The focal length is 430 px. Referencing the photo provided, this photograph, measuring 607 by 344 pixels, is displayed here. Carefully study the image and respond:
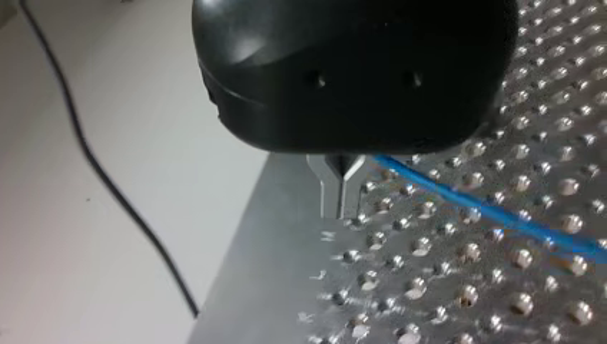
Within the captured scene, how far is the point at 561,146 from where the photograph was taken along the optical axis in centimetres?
21.4

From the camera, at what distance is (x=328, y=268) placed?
199mm

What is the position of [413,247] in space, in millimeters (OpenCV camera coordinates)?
(47, 28, 197)

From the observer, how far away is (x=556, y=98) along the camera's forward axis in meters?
0.234

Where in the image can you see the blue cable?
(501, 215)

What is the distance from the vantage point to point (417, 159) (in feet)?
0.746

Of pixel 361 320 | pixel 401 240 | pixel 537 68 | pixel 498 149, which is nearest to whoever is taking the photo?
pixel 361 320

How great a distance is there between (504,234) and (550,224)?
0.020 meters

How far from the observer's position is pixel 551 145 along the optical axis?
0.215 m

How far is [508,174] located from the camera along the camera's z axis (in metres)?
0.211

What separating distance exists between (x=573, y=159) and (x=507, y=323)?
91mm

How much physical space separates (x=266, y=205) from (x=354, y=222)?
4.8 cm

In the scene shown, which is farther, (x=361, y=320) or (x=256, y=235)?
(x=256, y=235)

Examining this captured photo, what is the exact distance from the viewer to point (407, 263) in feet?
0.632

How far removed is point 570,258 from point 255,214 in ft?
0.474

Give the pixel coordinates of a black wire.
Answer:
[93,156]

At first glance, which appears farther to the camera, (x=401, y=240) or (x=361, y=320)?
(x=401, y=240)

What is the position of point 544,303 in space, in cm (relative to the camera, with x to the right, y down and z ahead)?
(9.2, 4.6, 17.0)

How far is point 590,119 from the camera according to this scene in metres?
0.220
